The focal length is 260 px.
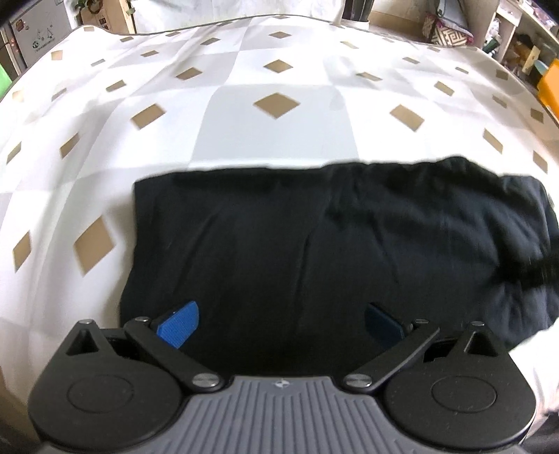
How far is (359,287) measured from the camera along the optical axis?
17.9 centimetres

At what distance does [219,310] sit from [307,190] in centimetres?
11.8

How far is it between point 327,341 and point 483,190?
21.0 centimetres

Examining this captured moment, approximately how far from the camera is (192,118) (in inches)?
10.74

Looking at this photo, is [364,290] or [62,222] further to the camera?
[62,222]

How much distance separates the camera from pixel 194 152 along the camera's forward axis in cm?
24.6

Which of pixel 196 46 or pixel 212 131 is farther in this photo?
pixel 196 46

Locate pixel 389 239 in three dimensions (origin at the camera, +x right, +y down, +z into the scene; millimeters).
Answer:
(85, -3, 194)

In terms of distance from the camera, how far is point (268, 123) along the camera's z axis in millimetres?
265

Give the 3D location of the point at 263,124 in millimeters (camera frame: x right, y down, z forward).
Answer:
(-19, -130, 265)

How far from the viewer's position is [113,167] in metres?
0.240

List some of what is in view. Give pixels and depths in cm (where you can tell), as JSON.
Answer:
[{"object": "orange box", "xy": [549, 87]}, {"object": "patterned cushion", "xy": [447, 31]}, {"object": "black garment", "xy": [314, 244], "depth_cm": 19.4}]

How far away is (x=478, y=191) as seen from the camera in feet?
0.654

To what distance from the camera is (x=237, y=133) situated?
10.16 inches

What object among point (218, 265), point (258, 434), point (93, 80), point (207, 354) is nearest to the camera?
point (258, 434)

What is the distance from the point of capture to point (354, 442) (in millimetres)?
40

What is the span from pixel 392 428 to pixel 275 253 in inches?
6.11

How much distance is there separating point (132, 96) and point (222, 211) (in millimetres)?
323
